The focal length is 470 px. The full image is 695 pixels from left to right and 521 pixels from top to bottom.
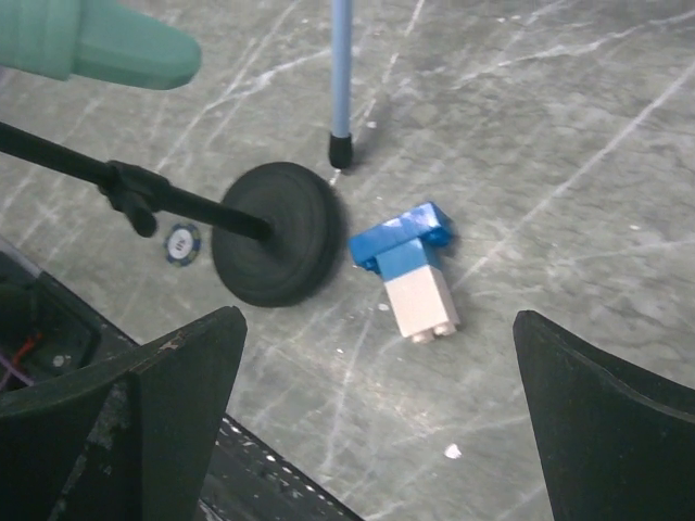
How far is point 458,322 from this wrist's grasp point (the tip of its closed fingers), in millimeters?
167

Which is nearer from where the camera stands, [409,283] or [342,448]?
[409,283]

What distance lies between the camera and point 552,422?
0.109 metres

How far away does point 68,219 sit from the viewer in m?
0.513

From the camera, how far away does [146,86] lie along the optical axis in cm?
16.1

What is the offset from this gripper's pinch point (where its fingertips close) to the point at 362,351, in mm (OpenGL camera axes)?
(2, -47, -191)

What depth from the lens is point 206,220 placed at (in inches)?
12.19

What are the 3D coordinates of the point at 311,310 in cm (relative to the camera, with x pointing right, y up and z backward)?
(-2.7, -3.8, -36.4)

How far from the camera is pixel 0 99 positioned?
0.610 meters

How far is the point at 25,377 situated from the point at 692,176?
0.587 metres

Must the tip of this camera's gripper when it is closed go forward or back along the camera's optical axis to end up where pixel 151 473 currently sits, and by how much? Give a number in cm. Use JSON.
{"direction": "back", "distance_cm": 5.0}

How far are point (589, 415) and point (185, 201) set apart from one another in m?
0.252

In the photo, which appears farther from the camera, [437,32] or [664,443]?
[437,32]

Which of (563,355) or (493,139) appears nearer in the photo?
(563,355)

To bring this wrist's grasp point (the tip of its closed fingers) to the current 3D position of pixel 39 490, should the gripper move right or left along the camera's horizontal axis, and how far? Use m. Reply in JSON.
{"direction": "left", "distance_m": 0.052}

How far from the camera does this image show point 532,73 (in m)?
0.316

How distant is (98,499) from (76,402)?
0.018 metres

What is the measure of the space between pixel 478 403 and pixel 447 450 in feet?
0.122

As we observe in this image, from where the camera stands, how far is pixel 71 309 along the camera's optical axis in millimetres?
481

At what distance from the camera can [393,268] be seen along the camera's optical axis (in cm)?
30.5

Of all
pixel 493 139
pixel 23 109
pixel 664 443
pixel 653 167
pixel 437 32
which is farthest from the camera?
pixel 23 109

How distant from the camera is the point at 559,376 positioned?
103mm

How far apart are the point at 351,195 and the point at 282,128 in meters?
0.094

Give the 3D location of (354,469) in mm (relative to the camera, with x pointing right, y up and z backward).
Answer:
(6, -145, -328)

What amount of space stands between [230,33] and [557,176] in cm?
33.4

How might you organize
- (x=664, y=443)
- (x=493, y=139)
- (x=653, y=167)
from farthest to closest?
(x=493, y=139), (x=653, y=167), (x=664, y=443)

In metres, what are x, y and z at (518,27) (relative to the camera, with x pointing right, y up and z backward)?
(0.123, 0.168, -0.327)
